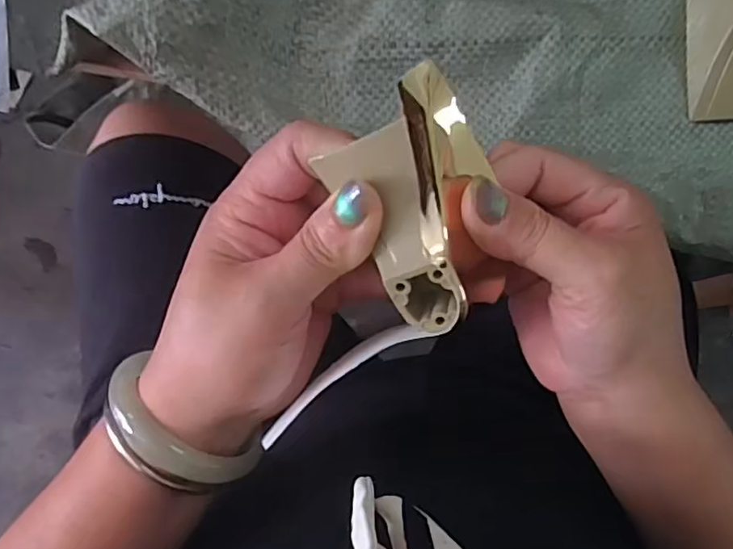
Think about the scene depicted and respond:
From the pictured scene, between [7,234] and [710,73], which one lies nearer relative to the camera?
[710,73]

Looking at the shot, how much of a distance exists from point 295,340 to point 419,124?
8.9 centimetres

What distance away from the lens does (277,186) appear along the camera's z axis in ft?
0.703

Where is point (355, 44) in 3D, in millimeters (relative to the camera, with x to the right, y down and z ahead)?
(-3, -100, 273)

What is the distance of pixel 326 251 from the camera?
0.205 metres

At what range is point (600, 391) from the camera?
21.8 centimetres

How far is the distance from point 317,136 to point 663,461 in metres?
0.188

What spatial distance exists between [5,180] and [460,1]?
3.107 ft

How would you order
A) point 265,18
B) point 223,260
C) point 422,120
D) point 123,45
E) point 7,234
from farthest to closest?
point 7,234 > point 265,18 > point 123,45 > point 223,260 > point 422,120

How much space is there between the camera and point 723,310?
0.995 metres

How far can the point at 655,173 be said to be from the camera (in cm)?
27.9

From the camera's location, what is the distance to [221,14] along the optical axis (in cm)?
25.3

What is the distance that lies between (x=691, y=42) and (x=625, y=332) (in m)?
0.168

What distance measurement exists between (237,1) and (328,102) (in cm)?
5.2

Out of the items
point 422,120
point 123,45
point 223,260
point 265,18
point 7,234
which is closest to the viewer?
point 422,120

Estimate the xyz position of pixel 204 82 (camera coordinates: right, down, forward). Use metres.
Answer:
(-0.065, -0.076, 0.256)

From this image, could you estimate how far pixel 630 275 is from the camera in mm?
196

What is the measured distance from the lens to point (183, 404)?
0.722 feet

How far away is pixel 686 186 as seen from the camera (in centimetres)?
28.0

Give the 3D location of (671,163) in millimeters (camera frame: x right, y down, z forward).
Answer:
(151, -54, 281)

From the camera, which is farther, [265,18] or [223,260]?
[265,18]

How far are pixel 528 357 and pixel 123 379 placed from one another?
0.552 ft

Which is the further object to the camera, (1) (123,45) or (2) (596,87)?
(2) (596,87)
